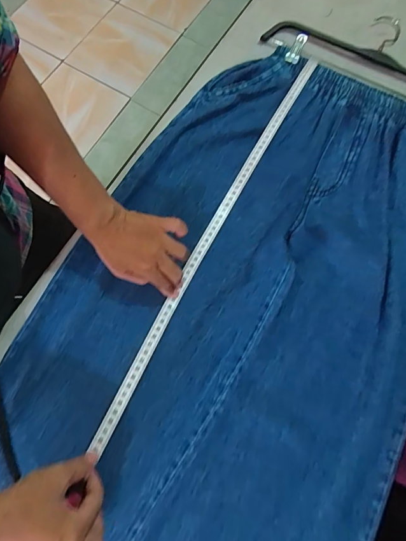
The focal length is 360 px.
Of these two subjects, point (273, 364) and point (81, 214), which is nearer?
point (81, 214)

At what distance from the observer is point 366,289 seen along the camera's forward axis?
496 mm

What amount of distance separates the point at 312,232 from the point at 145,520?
37.0 centimetres

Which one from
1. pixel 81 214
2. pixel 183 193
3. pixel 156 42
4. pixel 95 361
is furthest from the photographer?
pixel 156 42

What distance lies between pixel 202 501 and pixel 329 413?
0.169 m

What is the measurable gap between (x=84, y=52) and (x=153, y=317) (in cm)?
127.4

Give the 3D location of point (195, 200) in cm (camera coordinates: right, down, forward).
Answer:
(-1.2, -10.0, 49.3)

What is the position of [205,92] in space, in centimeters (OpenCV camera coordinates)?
(0.5, -27.0, 50.4)

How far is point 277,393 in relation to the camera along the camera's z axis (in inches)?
18.73

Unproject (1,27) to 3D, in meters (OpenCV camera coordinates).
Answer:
(-0.156, -0.187, 0.228)

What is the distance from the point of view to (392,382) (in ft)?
1.607

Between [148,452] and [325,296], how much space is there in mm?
276

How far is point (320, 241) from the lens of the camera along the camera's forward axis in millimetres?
492

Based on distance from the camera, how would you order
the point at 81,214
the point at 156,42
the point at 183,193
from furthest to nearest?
1. the point at 156,42
2. the point at 183,193
3. the point at 81,214

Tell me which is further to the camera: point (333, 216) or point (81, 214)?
point (333, 216)

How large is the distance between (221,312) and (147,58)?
1.238 m

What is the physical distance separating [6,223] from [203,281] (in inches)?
9.99

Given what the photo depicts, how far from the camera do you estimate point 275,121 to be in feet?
1.672

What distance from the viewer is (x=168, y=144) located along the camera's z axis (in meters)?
0.492

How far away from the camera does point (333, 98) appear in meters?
0.527

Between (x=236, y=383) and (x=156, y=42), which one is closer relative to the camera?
(x=236, y=383)

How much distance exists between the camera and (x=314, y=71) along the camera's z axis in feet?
1.744

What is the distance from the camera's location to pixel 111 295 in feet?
1.506
